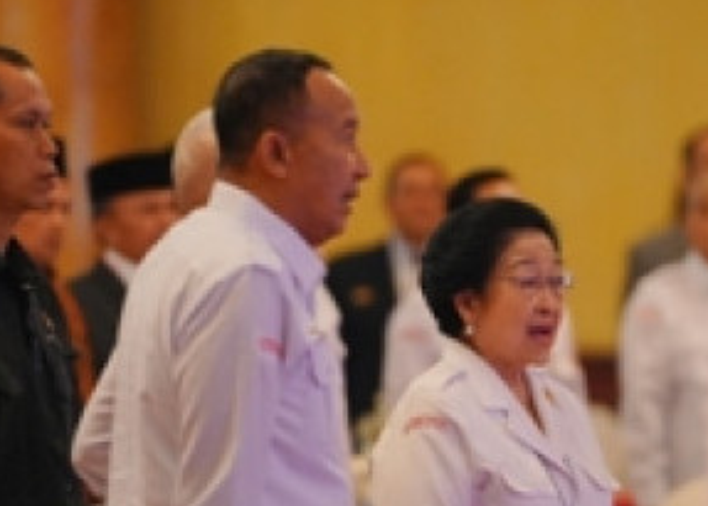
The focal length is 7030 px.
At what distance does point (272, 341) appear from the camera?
9.13 metres

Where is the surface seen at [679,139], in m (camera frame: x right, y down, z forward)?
(1.16, -0.41, 25.09)

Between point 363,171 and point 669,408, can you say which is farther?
point 669,408

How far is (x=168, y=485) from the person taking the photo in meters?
9.22

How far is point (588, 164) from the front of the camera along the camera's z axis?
25205 mm

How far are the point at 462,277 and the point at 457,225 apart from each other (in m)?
0.12

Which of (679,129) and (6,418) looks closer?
(6,418)

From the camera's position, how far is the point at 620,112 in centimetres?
2522

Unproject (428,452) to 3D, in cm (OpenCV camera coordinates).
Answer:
(11, 31, 1077)

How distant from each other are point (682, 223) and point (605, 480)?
11831 millimetres

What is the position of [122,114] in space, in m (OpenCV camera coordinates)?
(-0.82, -0.49, 24.81)

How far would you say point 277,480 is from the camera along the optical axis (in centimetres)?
917

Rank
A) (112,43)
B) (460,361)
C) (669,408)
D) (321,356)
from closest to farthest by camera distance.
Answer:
(321,356)
(460,361)
(669,408)
(112,43)

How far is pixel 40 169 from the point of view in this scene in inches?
400

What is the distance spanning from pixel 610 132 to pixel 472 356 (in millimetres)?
14162

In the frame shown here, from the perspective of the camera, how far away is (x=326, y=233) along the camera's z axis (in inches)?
377

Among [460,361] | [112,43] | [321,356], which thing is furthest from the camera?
[112,43]

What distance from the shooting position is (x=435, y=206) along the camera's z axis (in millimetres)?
23003

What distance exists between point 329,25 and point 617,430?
424cm

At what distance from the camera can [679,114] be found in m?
25.1

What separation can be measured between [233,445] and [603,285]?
52.6 ft

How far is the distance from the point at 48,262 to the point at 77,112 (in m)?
9.27
